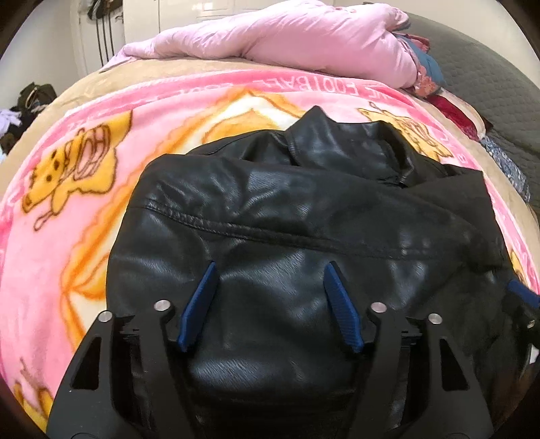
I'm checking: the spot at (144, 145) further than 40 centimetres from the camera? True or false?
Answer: False
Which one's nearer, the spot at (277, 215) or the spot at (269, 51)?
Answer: The spot at (277, 215) is closer.
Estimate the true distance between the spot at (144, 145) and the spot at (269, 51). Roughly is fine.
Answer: The distance is about 57 centimetres.
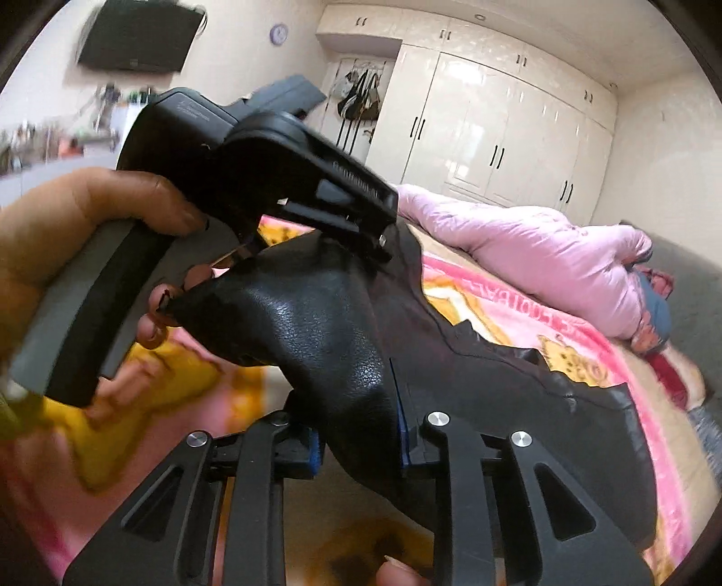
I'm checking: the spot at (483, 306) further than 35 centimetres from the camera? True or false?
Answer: True
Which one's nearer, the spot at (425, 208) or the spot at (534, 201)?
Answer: The spot at (425, 208) is closer.
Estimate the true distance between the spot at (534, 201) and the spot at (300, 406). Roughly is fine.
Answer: The distance is about 285 centimetres.
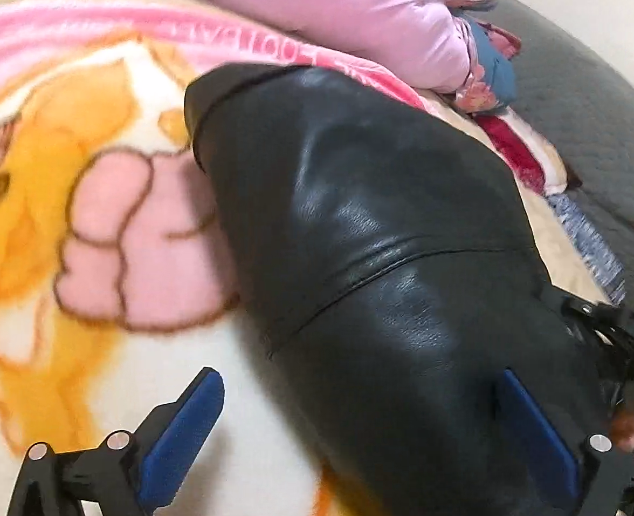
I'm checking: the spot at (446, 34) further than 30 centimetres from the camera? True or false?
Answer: True
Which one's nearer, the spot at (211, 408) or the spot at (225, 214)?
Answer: The spot at (211, 408) is closer.
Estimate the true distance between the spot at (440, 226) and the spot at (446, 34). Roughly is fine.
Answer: The distance is about 80 centimetres.
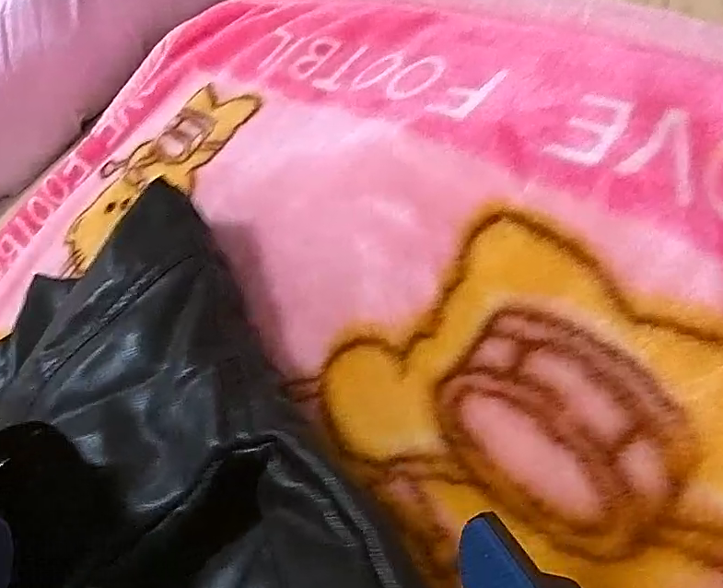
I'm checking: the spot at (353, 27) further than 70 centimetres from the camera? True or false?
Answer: False
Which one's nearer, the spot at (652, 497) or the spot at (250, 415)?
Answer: The spot at (652, 497) is closer.
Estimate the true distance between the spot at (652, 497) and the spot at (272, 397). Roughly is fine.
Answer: The distance is about 13 centimetres.
